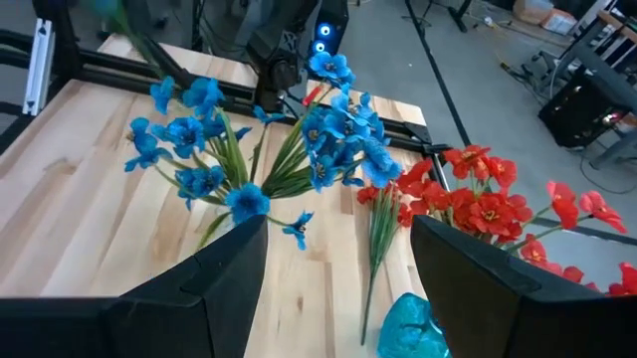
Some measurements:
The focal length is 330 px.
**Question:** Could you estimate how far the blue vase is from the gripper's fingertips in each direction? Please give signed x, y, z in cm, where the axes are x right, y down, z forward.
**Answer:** (9.9, 16.8, 26.0)

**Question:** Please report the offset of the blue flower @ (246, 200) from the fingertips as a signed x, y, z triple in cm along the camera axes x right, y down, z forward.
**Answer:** (-6.8, 0.1, 15.1)

